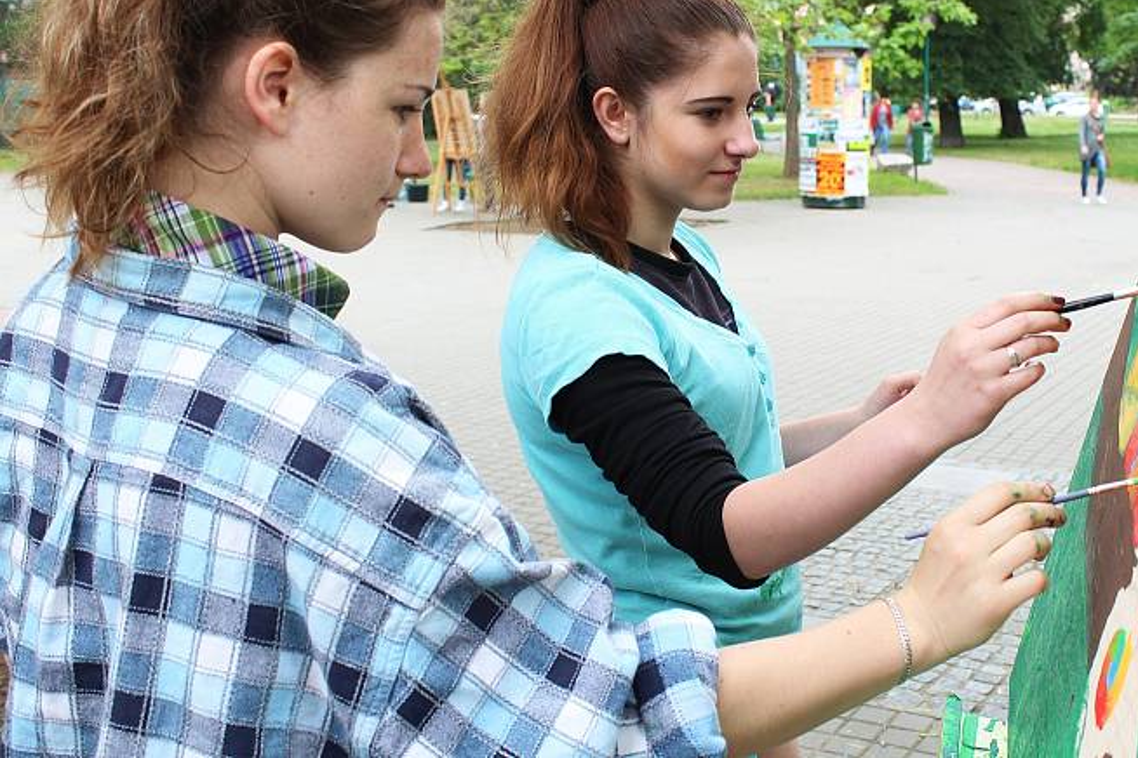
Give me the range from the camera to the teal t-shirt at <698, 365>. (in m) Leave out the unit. 1.83
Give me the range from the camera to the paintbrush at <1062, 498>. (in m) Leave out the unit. 1.59
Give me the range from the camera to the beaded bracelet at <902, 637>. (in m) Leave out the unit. 1.48
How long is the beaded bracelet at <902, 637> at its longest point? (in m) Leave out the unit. 0.06
